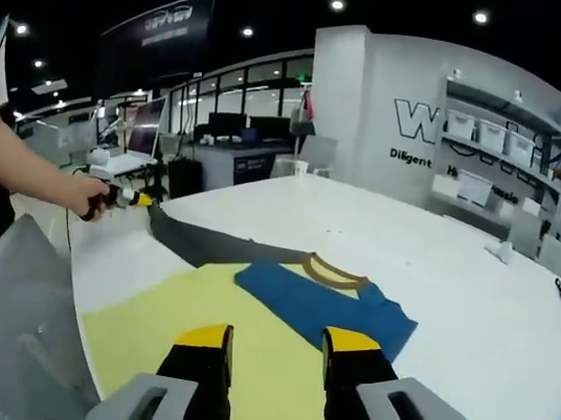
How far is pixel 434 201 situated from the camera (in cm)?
203.6

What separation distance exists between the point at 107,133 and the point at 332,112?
159.31 inches

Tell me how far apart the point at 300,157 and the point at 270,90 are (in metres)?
2.146

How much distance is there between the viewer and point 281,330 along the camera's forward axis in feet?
0.888

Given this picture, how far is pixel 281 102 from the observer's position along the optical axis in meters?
3.782

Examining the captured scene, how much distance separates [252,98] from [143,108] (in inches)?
152.79

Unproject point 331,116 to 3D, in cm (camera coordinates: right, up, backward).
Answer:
(62.5, 115.8, -251.2)

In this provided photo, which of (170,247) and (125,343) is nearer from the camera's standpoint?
(125,343)

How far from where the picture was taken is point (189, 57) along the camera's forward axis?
55.5 centimetres

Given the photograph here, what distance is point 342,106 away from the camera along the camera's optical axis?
2391mm

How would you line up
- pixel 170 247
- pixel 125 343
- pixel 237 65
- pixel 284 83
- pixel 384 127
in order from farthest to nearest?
1. pixel 237 65
2. pixel 284 83
3. pixel 384 127
4. pixel 170 247
5. pixel 125 343

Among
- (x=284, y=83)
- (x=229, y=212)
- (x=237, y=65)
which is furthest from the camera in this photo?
(x=237, y=65)

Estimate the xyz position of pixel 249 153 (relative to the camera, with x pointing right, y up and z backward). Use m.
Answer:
(-0.341, 0.643, -2.416)

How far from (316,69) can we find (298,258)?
2.835m

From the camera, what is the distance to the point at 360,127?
2412 mm

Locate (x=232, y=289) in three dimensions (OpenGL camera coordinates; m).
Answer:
(-0.077, -0.130, -0.338)

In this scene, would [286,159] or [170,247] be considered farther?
[286,159]

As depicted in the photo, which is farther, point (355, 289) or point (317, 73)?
point (317, 73)

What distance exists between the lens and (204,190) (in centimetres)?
269.2

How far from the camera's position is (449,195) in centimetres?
157.1

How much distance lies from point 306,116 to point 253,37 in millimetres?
2185

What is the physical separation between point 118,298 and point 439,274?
666 millimetres

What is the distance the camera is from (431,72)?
1.753 m
